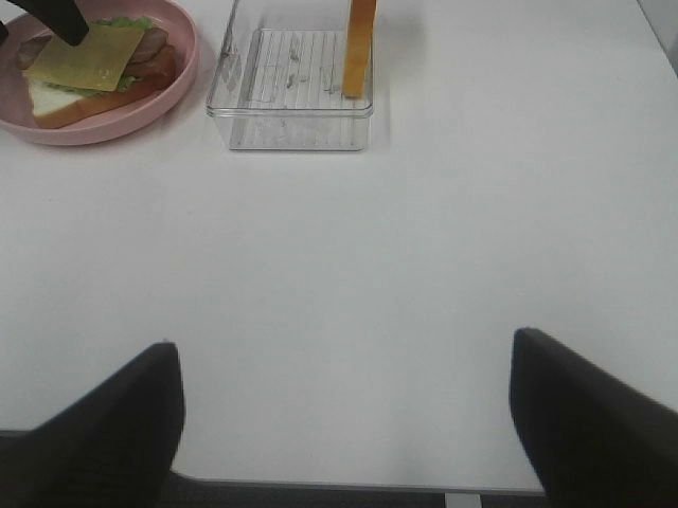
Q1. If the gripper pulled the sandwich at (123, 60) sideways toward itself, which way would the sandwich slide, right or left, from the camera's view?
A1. right

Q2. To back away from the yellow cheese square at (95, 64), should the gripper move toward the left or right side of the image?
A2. right

